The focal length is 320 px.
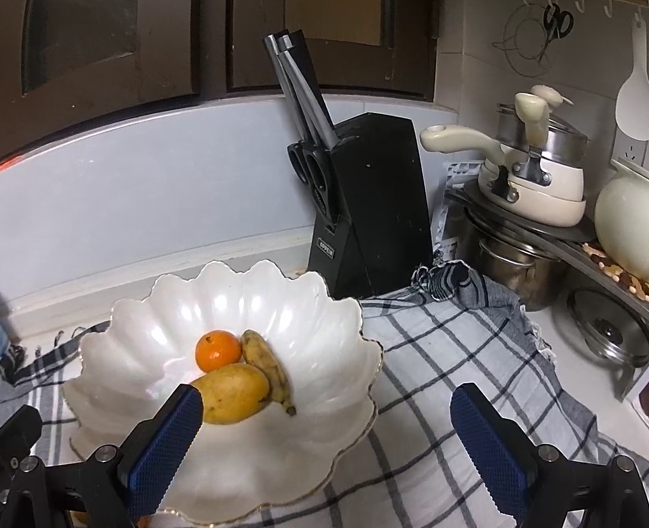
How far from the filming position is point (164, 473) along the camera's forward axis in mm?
68

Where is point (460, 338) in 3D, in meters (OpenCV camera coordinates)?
(0.166, 0.088, 0.354)

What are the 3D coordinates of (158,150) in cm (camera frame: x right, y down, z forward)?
(-20.0, -14.2, 33.0)

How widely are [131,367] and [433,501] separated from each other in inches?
12.43

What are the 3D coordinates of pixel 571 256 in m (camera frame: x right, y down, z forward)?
(0.293, -0.018, 0.293)

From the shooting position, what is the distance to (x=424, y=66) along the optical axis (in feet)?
1.54

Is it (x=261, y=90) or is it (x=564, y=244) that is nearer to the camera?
(x=564, y=244)

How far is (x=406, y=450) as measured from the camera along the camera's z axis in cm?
23.3

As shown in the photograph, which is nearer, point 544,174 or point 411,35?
point 544,174

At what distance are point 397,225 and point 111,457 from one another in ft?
1.18

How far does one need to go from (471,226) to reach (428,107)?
213 mm

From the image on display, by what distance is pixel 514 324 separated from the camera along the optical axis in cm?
35.1

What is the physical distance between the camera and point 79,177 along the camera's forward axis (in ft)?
0.97

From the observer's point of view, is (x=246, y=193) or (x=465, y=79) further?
(x=465, y=79)

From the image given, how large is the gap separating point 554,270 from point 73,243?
659 mm

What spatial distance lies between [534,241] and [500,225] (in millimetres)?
55

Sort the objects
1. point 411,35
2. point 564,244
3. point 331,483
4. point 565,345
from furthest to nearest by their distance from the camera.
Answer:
point 411,35 → point 565,345 → point 564,244 → point 331,483

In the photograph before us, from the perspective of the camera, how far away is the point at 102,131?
0.939 feet

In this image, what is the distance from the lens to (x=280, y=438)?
0.774 ft

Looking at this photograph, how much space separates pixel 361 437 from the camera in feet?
0.59

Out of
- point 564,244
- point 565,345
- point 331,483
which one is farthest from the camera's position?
point 565,345

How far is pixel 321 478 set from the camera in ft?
0.51

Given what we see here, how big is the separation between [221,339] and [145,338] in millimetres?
101
